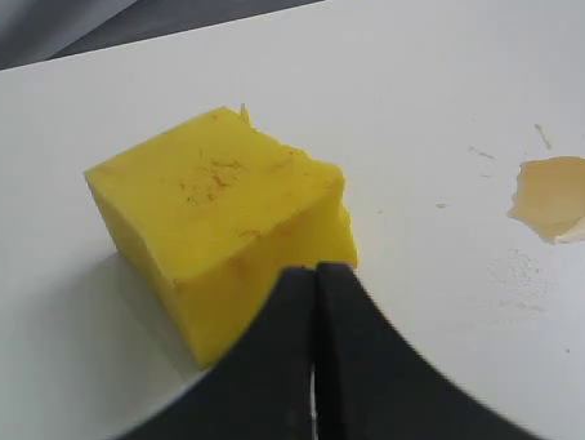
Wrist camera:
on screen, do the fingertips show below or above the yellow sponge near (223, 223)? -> The fingertips appear below the yellow sponge near (223, 223) in the picture.
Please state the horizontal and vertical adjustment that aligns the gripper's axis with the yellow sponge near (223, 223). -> To line the gripper up with the yellow sponge near (223, 223) in its own frame, it should move 4.3 cm left and 6.2 cm down.
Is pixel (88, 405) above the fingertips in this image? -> No.
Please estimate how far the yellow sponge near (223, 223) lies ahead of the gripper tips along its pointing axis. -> To be level with the yellow sponge near (223, 223), the gripper must still advance 17.8 cm.
